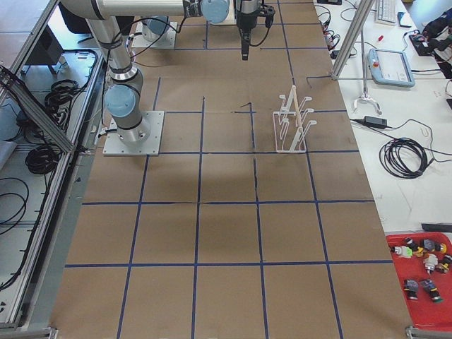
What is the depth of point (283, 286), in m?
0.91
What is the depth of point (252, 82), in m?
1.40
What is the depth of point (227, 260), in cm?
95.5
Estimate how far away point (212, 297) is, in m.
0.89
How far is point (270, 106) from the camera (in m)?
1.31
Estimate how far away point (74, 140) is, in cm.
203.9
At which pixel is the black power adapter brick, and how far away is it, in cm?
(374, 121), 133.0 cm
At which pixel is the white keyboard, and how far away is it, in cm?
(387, 15), 176.6 cm
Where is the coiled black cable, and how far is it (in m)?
(400, 157), 1.220 m
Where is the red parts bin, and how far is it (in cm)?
(422, 260), 100.1 cm
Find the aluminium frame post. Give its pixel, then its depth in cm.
(348, 42), 121.4 cm
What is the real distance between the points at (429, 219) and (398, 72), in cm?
88.2
